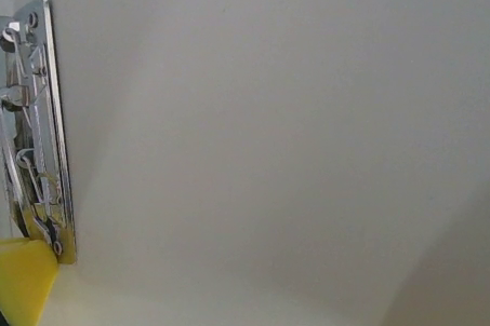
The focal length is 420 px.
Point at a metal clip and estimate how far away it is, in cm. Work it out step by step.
Location: (23, 67)
Endpoints: (17, 13), (42, 239)
Size in pixels = √((42 - 17)² + (239 - 13)²) = 227 px
Real size ≈ 9.0 cm
Distance from the camera = focal length · real size / size in pixels = 420 · 9.0 / 227 = 16.7 cm
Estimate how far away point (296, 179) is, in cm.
9.7
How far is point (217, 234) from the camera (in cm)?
11.3
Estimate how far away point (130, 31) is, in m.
0.126
